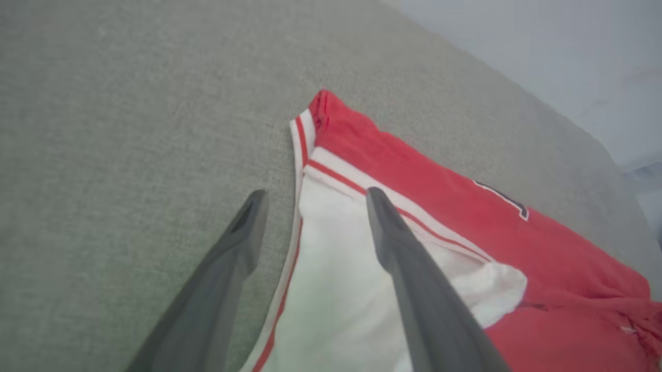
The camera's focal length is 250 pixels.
> Which has the larger distance to the camera, pixel (605, 272) or pixel (320, 118)? Answer in a sentence.
Pixel (605, 272) is further.
> Which has the larger distance to the camera, pixel (548, 331) or pixel (425, 283)? Answer in a sentence.
Pixel (548, 331) is further.
> Which has the larger distance to the camera, pixel (120, 318) or pixel (400, 24)? Answer in a sentence.
Pixel (400, 24) is further.
